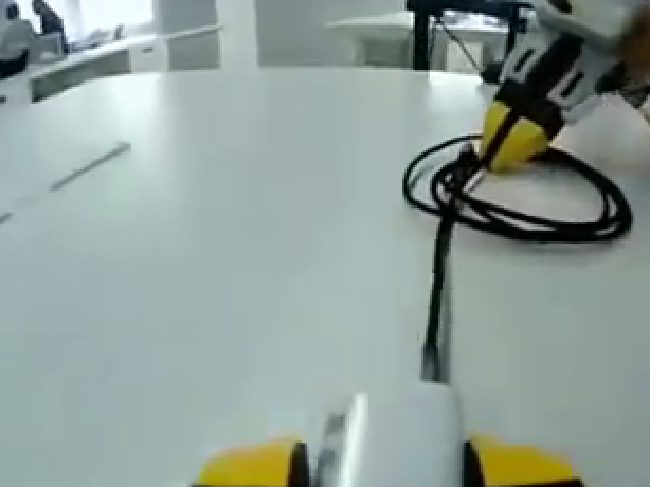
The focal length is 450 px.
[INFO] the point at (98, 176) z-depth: 0.377 m.
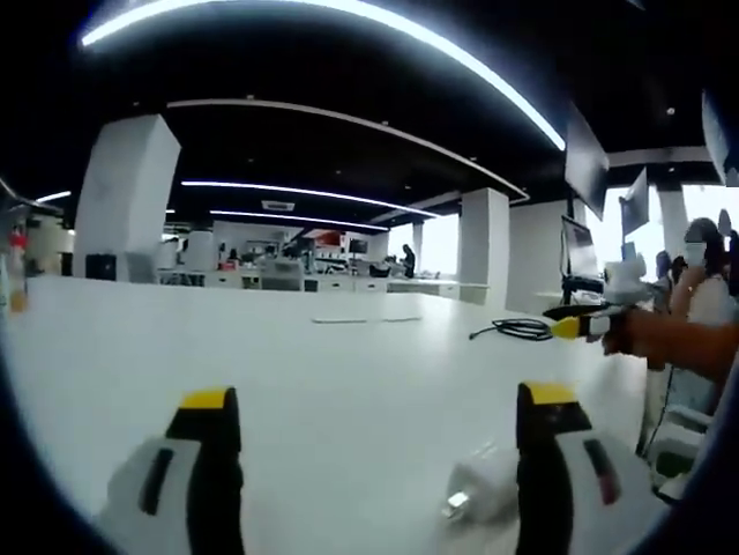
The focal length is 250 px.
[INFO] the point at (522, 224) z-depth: 4.737 m.
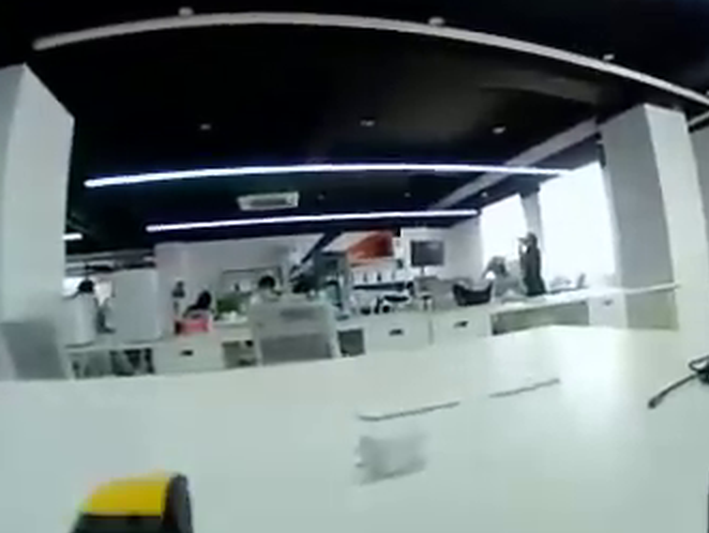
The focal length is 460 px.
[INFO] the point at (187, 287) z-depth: 5.793 m.
